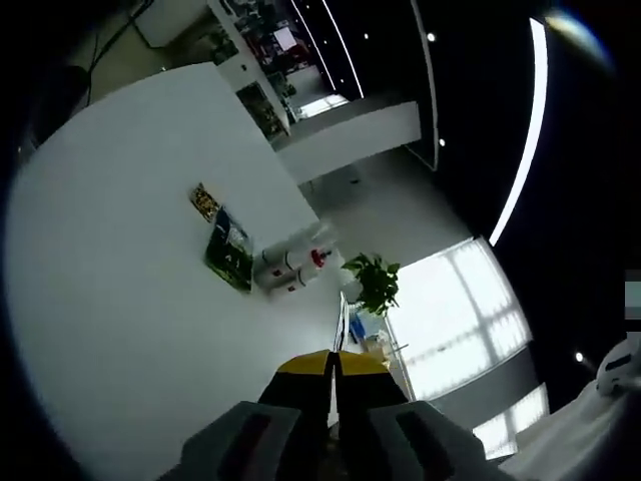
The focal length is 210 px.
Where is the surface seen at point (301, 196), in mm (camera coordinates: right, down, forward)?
(-170, -340, 1230)

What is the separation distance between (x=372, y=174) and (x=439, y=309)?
2.42 meters

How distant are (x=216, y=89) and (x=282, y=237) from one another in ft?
1.94

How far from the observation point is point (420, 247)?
269.4 cm

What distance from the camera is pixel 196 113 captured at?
34.3 cm

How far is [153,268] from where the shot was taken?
17.8 centimetres

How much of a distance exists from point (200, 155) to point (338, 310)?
835 mm

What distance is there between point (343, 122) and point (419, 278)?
2.22 m

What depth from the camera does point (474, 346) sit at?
1936mm

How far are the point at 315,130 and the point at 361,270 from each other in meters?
2.07

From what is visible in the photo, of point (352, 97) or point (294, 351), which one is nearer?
point (294, 351)

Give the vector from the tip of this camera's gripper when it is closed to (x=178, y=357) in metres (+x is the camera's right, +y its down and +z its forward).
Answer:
(-0.161, 0.061, 0.040)

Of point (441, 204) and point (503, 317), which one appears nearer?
point (503, 317)

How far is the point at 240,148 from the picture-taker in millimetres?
557

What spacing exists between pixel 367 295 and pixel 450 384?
6.161 ft

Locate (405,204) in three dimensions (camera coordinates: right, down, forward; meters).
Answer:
(1.138, -0.743, 3.025)

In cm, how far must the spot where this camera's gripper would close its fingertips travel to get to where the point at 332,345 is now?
60.1

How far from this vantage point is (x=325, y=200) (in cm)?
345.9

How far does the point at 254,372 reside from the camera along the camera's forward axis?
0.27 m

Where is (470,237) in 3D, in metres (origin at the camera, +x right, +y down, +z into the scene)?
(1.964, -0.222, 2.502)

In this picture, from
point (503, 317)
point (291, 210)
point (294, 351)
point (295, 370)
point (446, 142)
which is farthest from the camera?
point (446, 142)

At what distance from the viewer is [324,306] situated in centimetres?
77.3

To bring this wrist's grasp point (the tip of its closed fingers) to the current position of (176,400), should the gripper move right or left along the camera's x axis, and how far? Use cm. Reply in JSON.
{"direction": "left", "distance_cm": 15.2}

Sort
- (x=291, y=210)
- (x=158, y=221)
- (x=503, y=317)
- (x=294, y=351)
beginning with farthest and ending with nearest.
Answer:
(x=503, y=317) > (x=291, y=210) > (x=294, y=351) > (x=158, y=221)

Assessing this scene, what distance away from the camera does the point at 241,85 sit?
146.1cm

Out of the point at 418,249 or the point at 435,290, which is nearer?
the point at 435,290

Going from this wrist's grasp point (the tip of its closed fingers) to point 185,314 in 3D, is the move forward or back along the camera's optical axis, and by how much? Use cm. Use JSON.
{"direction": "forward", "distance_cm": 7.8}
